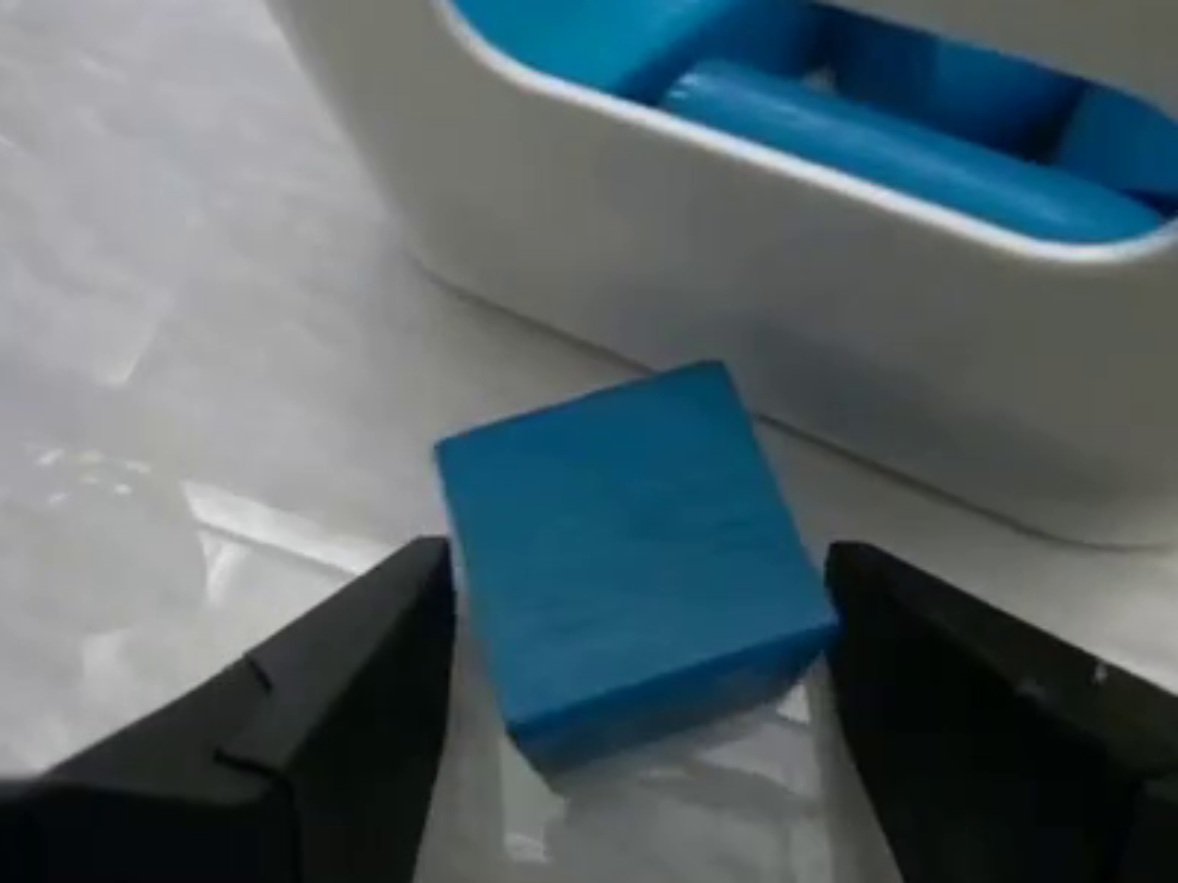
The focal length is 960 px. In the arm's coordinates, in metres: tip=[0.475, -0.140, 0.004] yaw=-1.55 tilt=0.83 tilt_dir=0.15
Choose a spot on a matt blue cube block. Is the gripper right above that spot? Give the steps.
Matt blue cube block: pixel (633, 559)
Where the gripper would land: (651, 577)
Gap right in the picture ~ -0.001 m
Gap up in the picture ~ -0.005 m
Picture right, in the arm's axes = (cos(yaw), sin(yaw)) = (cos(-1.55), sin(-1.55)) = (0.021, -1.000)
Picture up, in the arm's axes = (-sin(yaw), cos(yaw)) = (1.000, 0.021)
Move = gap right * picture right + gap up * picture up = -0.001 * (0.021, -1.000) + (-0.005) * (1.000, 0.021) = (-0.005, 0.001) m
Goal = tip + move = (0.475, -0.140) + (-0.005, 0.001) = (0.470, -0.139) m
Length of the move = sqrt((-0.005)**2 + 0.001**2) = 0.005 m
Lined up (within 0.02 m)? 0.005 < 0.02, so yes
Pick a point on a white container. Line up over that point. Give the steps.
White container: pixel (860, 267)
Where the gripper would land: (651, 577)
Gap right in the picture ~ 0.019 m
Gap up in the picture ~ 0.014 m
Picture right, in the arm's axes = (cos(yaw), sin(yaw)) = (cos(-1.55), sin(-1.55)) = (0.021, -1.000)
Picture up, in the arm's axes = (-sin(yaw), cos(yaw)) = (1.000, 0.021)
Move = gap right * picture right + gap up * picture up = 0.019 * (0.021, -1.000) + 0.014 * (1.000, 0.021) = (0.014, -0.019) m
Goal = tip + move = (0.475, -0.140) + (0.014, -0.019) = (0.489, -0.159) m
Length of the move = sqrt(0.014**2 + (-0.019)**2) = 0.024 m
Lined up before the move (within 0.02 m)? 0.024 >= 0.02, so no
